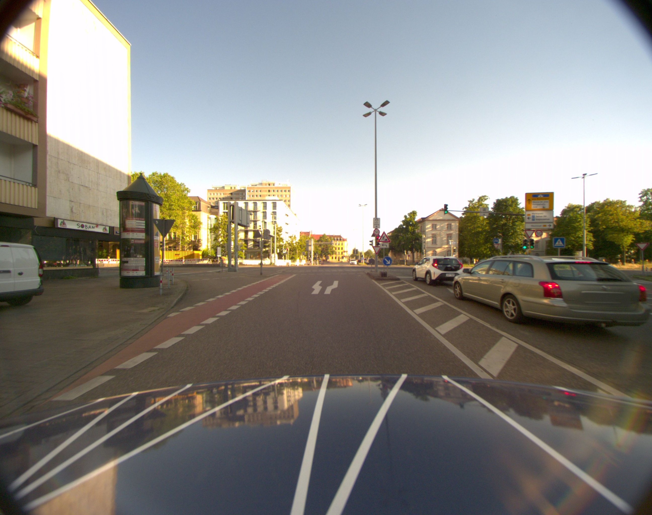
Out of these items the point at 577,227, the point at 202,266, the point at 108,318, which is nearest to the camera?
the point at 108,318

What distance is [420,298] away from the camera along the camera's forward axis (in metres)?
8.46

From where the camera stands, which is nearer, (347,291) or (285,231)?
(347,291)

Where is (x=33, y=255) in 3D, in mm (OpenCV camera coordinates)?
(-8275, -131, 6447)

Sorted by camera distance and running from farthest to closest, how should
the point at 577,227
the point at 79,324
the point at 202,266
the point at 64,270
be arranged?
the point at 577,227, the point at 202,266, the point at 64,270, the point at 79,324

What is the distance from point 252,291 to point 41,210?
9.63 metres

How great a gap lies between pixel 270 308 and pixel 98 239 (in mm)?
16119

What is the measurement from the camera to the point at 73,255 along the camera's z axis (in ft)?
45.8

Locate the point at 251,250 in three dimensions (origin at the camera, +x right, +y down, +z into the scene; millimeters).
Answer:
(-22066, -2658, 66535)

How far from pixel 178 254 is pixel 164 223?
3713cm

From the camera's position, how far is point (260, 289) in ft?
38.2

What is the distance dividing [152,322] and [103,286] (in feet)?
31.3

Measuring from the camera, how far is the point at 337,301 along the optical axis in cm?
819

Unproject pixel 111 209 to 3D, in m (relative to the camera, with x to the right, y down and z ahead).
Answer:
(-15.44, -3.61, 16.38)

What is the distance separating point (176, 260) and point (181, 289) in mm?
34093

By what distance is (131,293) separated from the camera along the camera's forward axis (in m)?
9.78

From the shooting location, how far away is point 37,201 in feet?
32.4

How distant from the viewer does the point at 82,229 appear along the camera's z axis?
14.4 metres

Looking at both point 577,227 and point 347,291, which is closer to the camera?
point 347,291

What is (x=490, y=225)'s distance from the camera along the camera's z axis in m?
58.4

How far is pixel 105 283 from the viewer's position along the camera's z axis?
13.2 m

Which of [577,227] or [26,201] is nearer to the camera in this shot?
[26,201]

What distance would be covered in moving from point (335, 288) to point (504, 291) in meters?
6.90
